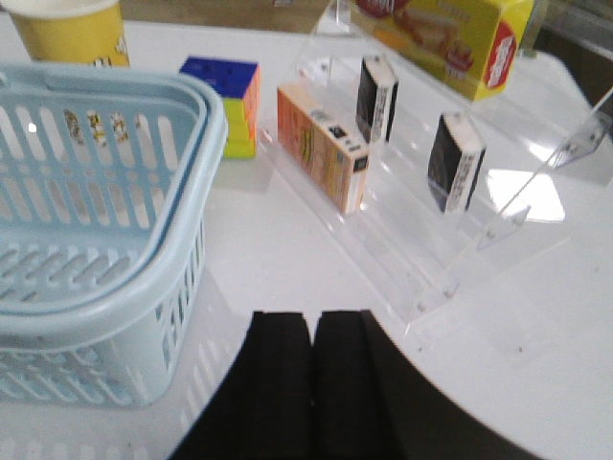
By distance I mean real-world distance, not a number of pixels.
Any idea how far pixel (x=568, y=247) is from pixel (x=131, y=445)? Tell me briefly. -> 454 millimeters
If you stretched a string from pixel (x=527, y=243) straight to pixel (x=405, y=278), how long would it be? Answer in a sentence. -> I'd say 146 millimeters.
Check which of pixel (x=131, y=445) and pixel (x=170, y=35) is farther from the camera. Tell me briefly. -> Farther: pixel (x=170, y=35)
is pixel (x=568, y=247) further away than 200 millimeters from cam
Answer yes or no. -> yes
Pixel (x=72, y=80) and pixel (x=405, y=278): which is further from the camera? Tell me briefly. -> Farther: pixel (x=405, y=278)
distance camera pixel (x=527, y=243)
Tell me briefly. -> Around 505 millimeters.
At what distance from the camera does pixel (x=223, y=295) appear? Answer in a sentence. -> The depth is 442 millimeters.
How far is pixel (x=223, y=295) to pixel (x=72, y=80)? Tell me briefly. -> 219 millimeters or so.
